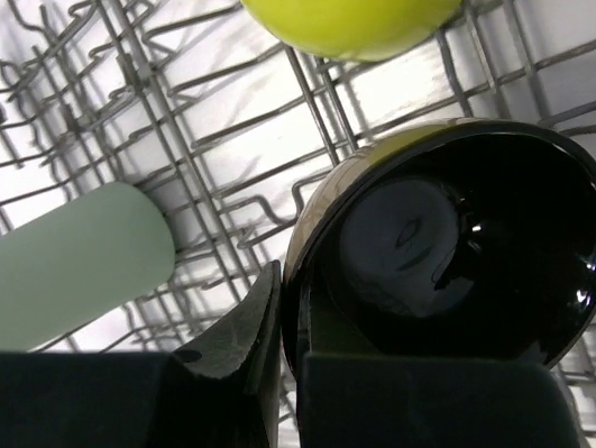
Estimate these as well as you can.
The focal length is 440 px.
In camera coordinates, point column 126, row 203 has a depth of 29.6 cm.
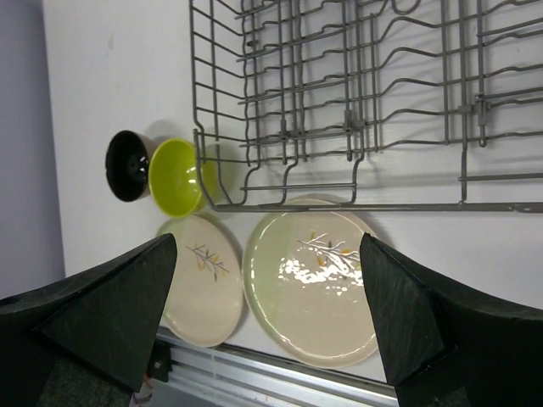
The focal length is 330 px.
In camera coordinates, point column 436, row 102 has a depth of 33.2 cm.
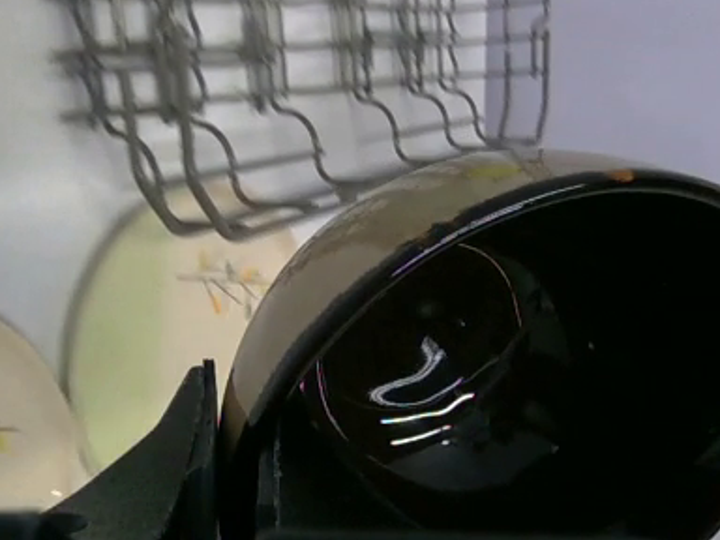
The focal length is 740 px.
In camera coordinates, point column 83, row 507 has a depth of 7.6 cm.
